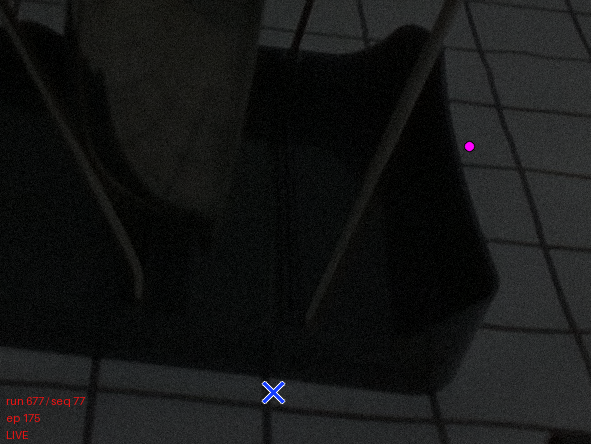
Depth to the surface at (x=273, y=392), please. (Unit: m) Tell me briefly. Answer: 0.323 m, roughly.
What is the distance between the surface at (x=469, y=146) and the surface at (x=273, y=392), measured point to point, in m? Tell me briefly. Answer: approx 0.159 m
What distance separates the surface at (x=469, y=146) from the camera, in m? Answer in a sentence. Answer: It's roughly 0.438 m from the lens.
